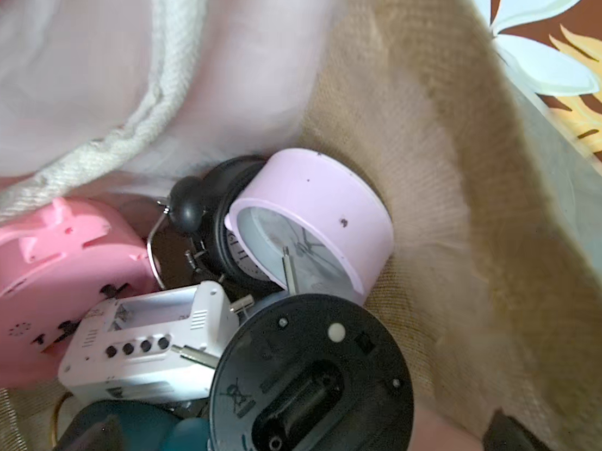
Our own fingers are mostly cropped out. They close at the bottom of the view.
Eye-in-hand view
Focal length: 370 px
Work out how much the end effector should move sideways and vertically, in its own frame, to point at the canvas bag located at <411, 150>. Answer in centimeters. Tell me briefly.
Shift 3.8cm to the right and 5.6cm up.
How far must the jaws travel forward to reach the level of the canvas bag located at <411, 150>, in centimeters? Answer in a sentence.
In the gripper's forward direction, the gap from the tips to the canvas bag located at <411, 150> measures 6.0cm.
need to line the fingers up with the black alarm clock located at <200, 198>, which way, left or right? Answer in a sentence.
In this image, the black alarm clock located at <200, 198> sits on the gripper's left.
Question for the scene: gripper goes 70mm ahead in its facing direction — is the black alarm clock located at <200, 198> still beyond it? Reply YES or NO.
YES
